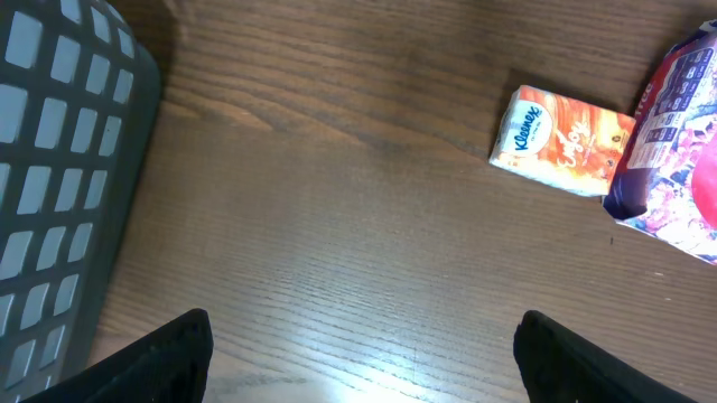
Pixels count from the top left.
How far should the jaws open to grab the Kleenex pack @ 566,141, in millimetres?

Probably around 75 mm.

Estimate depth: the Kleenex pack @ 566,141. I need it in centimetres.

Maybe 22.9 cm.

